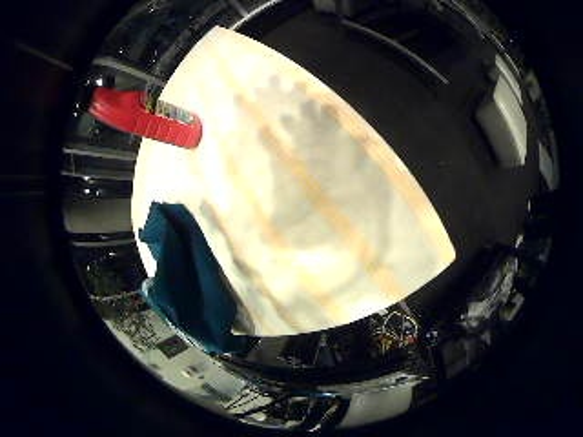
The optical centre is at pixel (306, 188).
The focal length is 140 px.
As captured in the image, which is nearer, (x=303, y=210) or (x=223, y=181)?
(x=303, y=210)

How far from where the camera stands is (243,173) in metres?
0.148

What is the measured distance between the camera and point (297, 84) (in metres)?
0.135

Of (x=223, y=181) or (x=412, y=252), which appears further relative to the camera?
(x=223, y=181)

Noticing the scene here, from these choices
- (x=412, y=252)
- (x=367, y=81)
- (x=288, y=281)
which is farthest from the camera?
(x=367, y=81)

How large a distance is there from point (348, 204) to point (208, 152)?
0.202m

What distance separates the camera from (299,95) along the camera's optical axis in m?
0.134

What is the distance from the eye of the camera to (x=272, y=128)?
140 millimetres

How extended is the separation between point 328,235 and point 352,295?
7.1cm

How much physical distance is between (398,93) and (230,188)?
0.236m

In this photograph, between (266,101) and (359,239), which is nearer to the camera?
(359,239)

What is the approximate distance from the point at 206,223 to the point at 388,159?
241 millimetres

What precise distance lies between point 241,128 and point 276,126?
0.052 metres

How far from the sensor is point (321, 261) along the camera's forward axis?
0.388ft

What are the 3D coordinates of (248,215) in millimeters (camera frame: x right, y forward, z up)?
(-68, 143, -39)

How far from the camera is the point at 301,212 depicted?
0.413ft

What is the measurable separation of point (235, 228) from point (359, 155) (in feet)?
0.521

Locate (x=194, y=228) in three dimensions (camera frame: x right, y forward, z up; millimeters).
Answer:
(-175, 160, -72)

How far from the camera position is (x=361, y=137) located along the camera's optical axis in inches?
4.50

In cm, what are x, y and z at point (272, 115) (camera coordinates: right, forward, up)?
(-4.2, 14.2, 7.4)

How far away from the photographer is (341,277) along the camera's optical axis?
0.112m

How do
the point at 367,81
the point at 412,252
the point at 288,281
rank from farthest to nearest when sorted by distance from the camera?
the point at 367,81, the point at 288,281, the point at 412,252

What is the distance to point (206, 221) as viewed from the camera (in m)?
0.166
